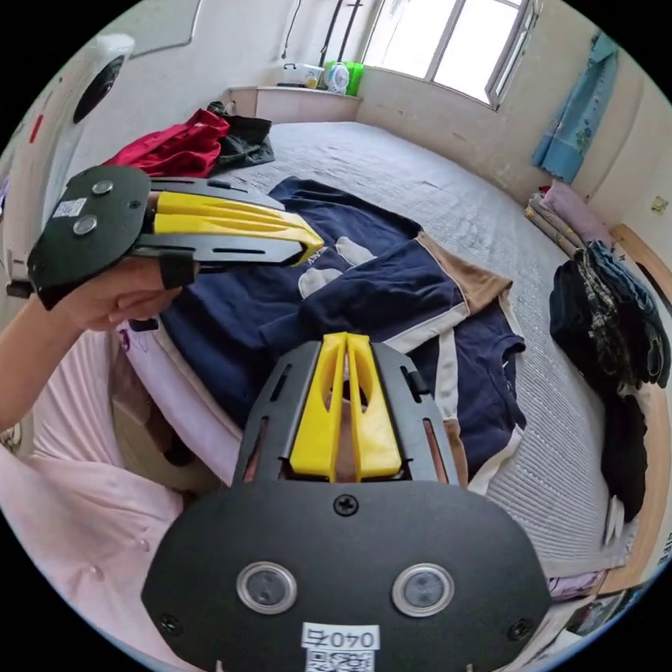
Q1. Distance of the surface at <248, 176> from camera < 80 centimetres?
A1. yes

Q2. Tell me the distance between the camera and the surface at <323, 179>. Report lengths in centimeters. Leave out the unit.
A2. 52.5

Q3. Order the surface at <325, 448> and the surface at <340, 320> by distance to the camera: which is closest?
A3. surface at <325, 448>

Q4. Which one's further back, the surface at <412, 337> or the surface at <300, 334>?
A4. surface at <412, 337>

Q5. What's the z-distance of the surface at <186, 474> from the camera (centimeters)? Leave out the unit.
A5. 48.7

